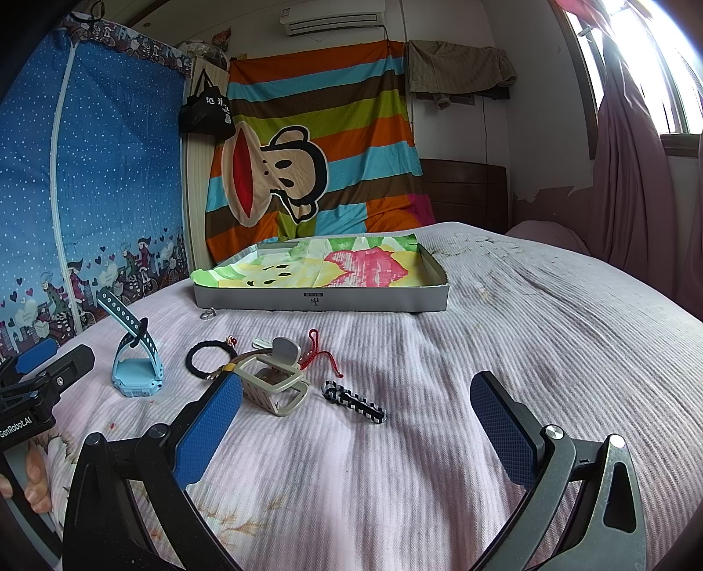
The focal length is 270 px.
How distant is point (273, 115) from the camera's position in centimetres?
143.0

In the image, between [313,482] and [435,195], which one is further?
[435,195]

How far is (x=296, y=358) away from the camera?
0.211 m

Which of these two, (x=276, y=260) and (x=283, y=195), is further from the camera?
(x=283, y=195)

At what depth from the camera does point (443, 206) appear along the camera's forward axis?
1.610m

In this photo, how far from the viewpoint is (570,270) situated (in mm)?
311

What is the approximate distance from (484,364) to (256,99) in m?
1.951

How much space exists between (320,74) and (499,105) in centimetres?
128.5

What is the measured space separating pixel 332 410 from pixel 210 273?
1.012 feet

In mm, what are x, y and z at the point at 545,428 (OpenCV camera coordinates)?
(61, 42, 62)

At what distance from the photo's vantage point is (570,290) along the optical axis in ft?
0.844

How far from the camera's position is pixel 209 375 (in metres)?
0.210

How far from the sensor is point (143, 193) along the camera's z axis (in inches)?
31.34

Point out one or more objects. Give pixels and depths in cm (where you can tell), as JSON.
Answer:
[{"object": "grey box", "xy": [320, 299], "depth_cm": 31.3}, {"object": "striped black-and-white hair clip", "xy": [353, 402], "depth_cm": 19.6}, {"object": "black braided bracelet", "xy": [211, 358]}, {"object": "small silver ring", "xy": [208, 313]}, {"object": "light blue watch", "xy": [136, 360], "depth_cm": 19.8}, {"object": "wooden headboard", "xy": [465, 193], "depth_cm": 157.3}]

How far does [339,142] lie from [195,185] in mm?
904

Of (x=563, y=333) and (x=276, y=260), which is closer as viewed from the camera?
(x=563, y=333)

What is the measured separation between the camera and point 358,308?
0.315 metres

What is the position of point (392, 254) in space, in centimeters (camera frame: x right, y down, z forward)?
(7.4, -7.7, 49.7)
